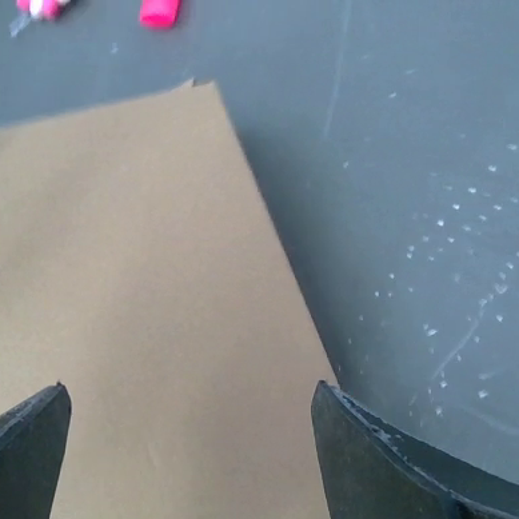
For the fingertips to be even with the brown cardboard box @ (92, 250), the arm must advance 10.1 cm.
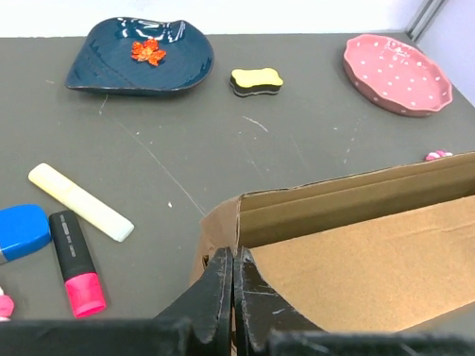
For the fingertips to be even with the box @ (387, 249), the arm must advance 3.1 cm.
